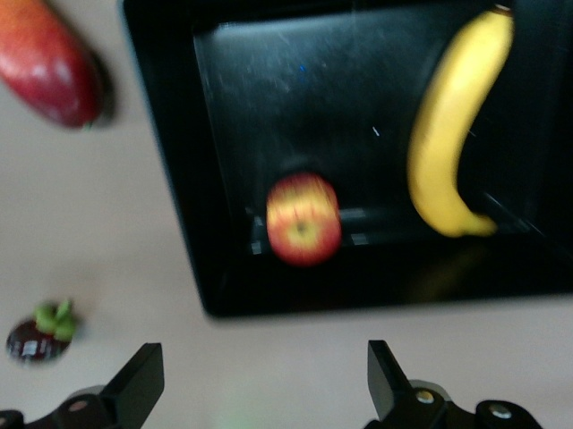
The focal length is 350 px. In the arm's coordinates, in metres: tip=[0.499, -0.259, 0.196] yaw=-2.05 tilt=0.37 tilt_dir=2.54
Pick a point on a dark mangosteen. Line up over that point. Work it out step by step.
Dark mangosteen: at (41, 332)
Going straight down, the gripper lands at: (283, 221)
Error right in the image ≈ -0.273 m
Error up in the image ≈ -0.149 m
Image right, in the arm's axes = (cos(yaw), sin(yaw)) = (cos(-2.05), sin(-2.05)) = (-0.461, -0.887)
Image up, in the arm's axes = (-sin(yaw), cos(yaw)) = (0.887, -0.461)
Move = error right × image right + error up × image up = -0.273 × (-0.461, -0.887) + (-0.149) × (0.887, -0.461) = (-0.006, 0.311) m
New position = tip + move = (0.499, -0.259) + (-0.006, 0.311) = (0.493, 0.052) m
Length of the move = √((-0.006)² + 0.311²) = 0.311 m
Lined up before the move (within 0.02 m)? 0.311 ≥ 0.02, so no
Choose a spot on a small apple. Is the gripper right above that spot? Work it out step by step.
Small apple: at (303, 221)
Going straight down, the gripper lands at: (283, 221)
Error right in the image ≈ 0.017 m
Error up in the image ≈ 0.001 m
Image right, in the arm's axes = (cos(yaw), sin(yaw)) = (cos(-2.05), sin(-2.05)) = (-0.461, -0.887)
Image up, in the arm's axes = (-sin(yaw), cos(yaw)) = (0.887, -0.461)
Move = error right × image right + error up × image up = 0.017 × (-0.461, -0.887) + 0.001 × (0.887, -0.461) = (-0.007, -0.016) m
New position = tip + move = (0.499, -0.259) + (-0.007, -0.016) = (0.492, -0.275) m
Length of the move = √((-0.007)² + (-0.016)²) = 0.017 m
Lined up (within 0.02 m)? 0.017 < 0.02, so yes
